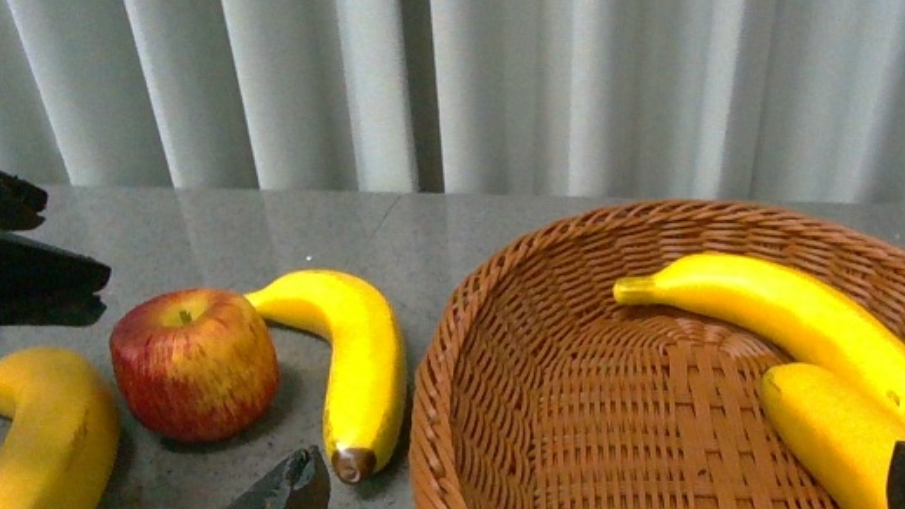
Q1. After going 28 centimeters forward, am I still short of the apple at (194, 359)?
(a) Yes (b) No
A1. b

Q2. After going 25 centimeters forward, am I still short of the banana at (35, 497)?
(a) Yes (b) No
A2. b

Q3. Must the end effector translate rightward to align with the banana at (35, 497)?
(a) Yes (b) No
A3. b

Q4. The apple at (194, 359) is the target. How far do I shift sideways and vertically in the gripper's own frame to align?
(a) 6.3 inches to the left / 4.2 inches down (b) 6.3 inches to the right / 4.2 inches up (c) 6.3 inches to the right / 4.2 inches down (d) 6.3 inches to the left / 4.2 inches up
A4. a

